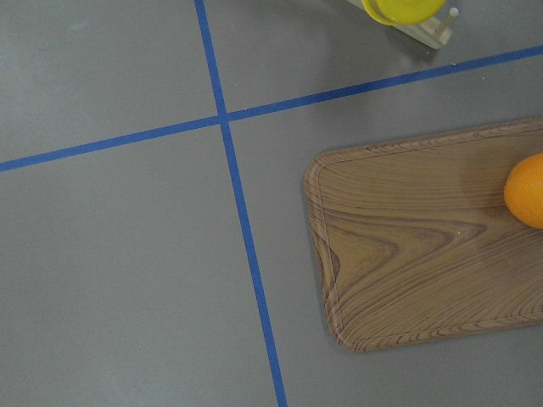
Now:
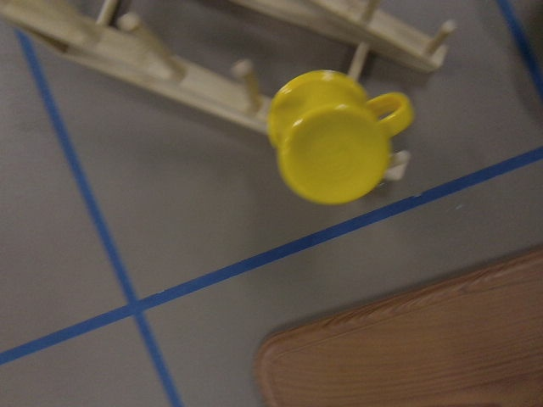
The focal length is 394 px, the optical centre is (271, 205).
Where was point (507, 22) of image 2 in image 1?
out of view
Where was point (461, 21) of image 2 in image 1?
out of view
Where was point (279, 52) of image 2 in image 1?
out of view
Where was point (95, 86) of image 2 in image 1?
out of view
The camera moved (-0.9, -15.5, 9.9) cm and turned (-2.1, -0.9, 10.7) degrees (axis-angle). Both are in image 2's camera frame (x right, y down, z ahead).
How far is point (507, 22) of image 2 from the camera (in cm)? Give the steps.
In image 1: out of view, so can't triangulate
Estimated depth ~ 32.6 cm
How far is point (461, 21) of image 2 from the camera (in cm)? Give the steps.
In image 1: out of view, so can't triangulate
Estimated depth ~ 32.7 cm
